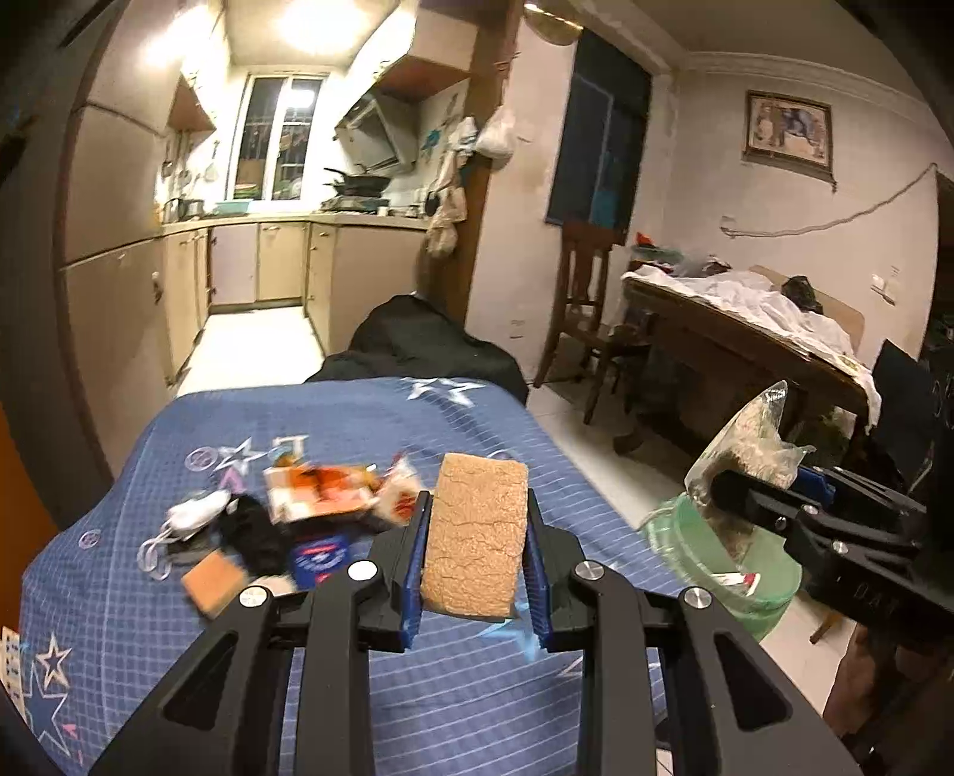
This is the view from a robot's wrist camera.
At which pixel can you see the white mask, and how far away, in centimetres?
(190,514), 25.0 cm
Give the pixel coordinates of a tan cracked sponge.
(474,532)
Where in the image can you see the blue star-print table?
(464,705)
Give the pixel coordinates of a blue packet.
(321,559)
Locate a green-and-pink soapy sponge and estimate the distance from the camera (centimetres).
I don't see any green-and-pink soapy sponge in this image.
